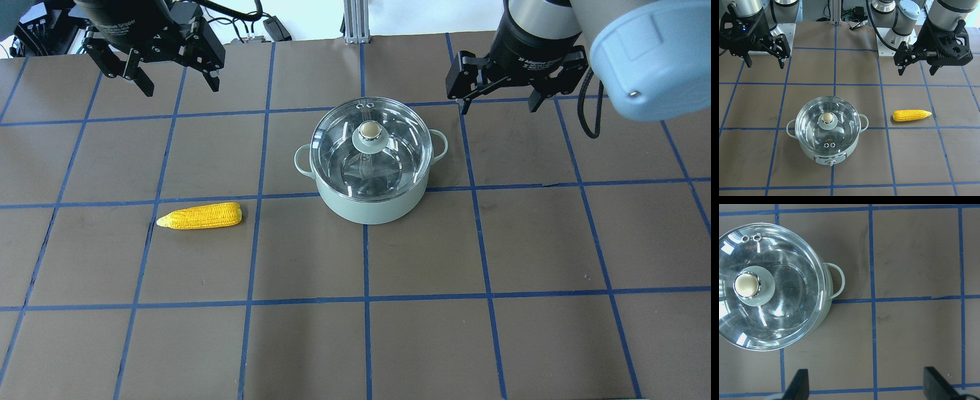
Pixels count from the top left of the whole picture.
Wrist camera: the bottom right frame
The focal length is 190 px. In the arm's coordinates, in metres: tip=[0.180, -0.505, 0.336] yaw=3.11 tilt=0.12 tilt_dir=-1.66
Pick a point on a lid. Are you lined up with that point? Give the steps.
Lid: at (792, 298)
Going straight down, the gripper lands at: (854, 327)
Gap right in the image ≈ -0.146 m
Gap up in the image ≈ 0.076 m
Image right, in the arm's axes = (cos(yaw), sin(yaw)) = (cos(3.11), sin(3.11)) = (-1.000, 0.032)
Image up, in the arm's axes = (-sin(yaw), cos(yaw)) = (-0.032, -1.000)
Move = gap right · image right + gap up · image up = -0.146 · (-1.000, 0.032) + 0.076 · (-0.032, -1.000) = (0.144, -0.081) m
Target = tip + move = (0.180, -0.505) + (0.144, -0.081) = (0.324, -0.586) m
Distance to move = √(0.144² + (-0.081)²) = 0.165 m
Lined up (within 0.02 m)? 0.165 ≥ 0.02, so no
